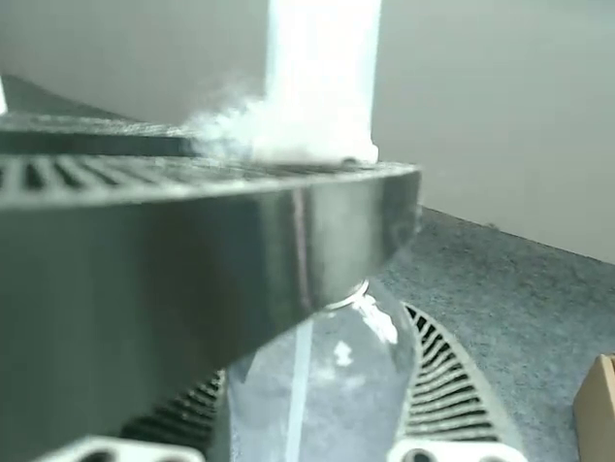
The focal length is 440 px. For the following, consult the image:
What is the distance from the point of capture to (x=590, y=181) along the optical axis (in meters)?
0.377

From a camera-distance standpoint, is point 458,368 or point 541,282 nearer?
point 458,368

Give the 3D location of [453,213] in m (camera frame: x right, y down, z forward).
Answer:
(0.148, -0.018, 0.440)

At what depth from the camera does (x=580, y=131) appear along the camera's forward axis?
363mm

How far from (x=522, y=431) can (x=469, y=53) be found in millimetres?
294

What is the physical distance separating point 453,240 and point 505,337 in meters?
0.120

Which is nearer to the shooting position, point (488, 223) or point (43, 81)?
point (488, 223)

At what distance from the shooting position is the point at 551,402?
255mm

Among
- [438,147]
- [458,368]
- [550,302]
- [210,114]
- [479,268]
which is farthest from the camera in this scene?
[210,114]

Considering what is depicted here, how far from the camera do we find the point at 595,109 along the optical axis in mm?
352

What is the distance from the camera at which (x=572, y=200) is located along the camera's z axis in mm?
389

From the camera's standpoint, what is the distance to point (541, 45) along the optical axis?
0.347 metres

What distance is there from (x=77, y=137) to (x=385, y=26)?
37.1 cm

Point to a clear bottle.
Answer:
[326, 387]

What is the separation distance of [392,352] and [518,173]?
0.363 m

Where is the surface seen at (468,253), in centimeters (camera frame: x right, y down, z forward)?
(14.1, 2.0, 38.2)

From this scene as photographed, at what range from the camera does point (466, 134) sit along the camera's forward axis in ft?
1.321

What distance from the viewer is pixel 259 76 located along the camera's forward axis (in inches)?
18.31
